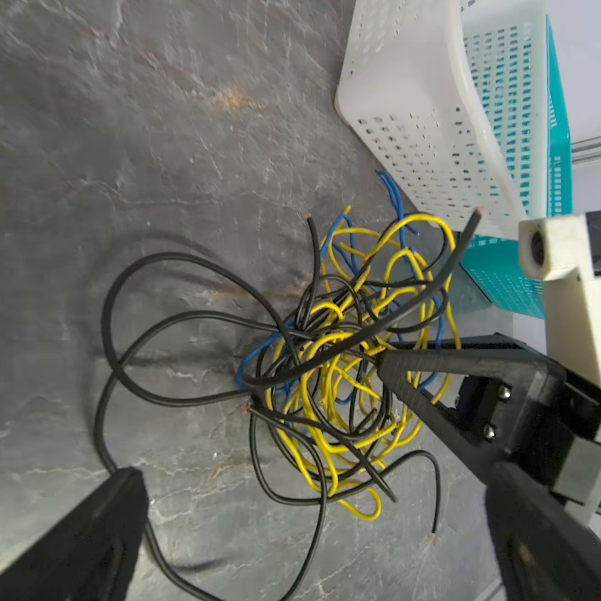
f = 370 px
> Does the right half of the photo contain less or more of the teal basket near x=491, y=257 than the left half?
more
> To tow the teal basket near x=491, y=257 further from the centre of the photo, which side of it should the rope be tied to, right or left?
right
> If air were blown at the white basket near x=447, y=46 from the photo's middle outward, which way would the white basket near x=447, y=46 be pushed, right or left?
right
